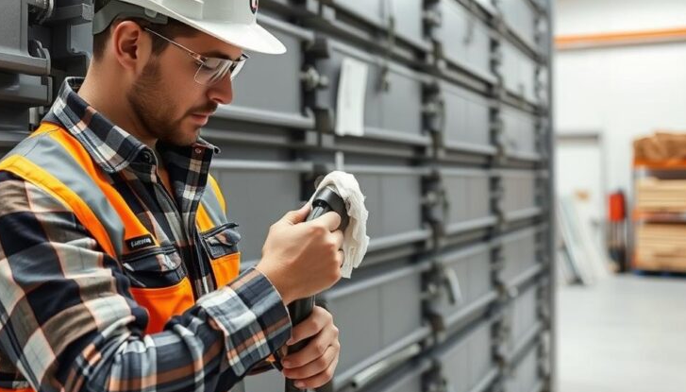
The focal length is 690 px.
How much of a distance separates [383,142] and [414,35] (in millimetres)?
434

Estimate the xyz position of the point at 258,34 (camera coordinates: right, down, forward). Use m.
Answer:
(-0.12, -0.24, 1.00)

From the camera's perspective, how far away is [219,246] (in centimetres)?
109

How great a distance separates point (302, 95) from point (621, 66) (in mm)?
9727

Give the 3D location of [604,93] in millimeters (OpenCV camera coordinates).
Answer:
(3953, -1543, 10405)

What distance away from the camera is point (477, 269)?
10.5 feet

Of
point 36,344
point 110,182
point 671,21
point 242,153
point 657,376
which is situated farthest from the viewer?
point 671,21

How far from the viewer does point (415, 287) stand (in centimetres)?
245

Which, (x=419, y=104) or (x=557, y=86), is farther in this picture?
(x=557, y=86)

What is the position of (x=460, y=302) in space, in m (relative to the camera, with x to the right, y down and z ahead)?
(0.50, 0.45, 2.92)

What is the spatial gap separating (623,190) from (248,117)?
31.8 ft

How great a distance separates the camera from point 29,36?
103 centimetres

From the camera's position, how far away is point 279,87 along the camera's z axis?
1.61 m

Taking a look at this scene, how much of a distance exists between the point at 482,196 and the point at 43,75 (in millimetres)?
2534

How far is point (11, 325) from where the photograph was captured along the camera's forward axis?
0.74m

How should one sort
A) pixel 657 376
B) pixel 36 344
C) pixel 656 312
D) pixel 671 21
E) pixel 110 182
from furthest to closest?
pixel 671 21 > pixel 656 312 > pixel 657 376 > pixel 110 182 > pixel 36 344

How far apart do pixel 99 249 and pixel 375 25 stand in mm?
1480

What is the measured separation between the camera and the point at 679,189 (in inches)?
357

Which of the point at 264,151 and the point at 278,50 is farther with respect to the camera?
the point at 264,151

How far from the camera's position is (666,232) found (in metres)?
9.25

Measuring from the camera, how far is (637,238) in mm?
9481

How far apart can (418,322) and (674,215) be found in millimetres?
7854

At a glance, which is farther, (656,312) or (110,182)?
(656,312)
